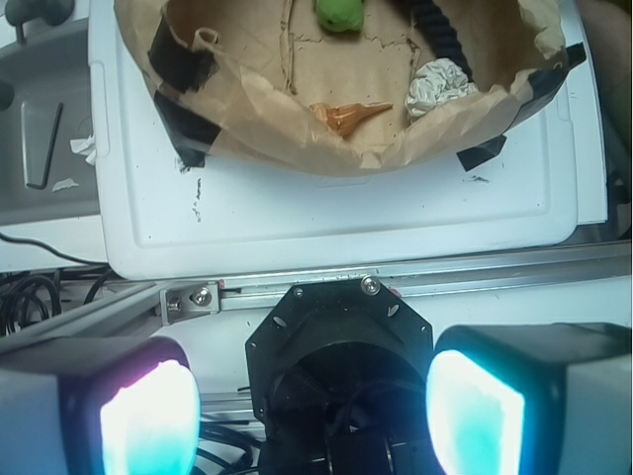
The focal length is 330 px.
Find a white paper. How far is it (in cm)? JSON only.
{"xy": [438, 85], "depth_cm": 23.5}
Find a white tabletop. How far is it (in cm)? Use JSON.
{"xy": [336, 212], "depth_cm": 28.4}
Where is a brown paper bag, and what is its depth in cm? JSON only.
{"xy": [296, 140], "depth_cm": 15.9}
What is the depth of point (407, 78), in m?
0.268
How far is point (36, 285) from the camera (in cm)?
32.0
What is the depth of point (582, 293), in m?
0.276
